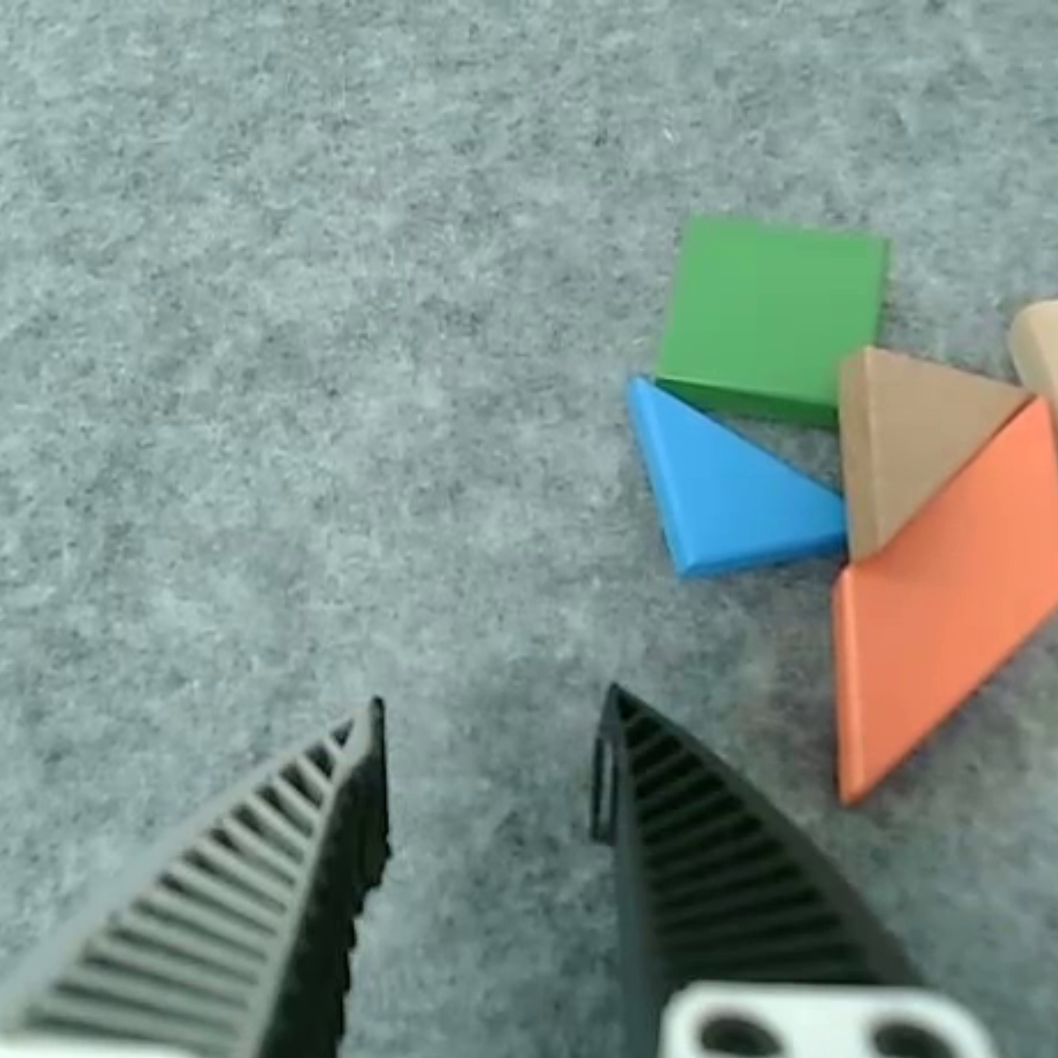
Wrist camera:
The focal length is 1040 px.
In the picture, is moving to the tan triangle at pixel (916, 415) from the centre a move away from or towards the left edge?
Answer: away from
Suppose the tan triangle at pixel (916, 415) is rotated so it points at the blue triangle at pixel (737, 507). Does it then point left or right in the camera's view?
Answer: left
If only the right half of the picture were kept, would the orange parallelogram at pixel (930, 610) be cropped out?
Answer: no
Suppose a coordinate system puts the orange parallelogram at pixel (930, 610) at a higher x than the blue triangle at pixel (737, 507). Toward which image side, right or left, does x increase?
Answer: right
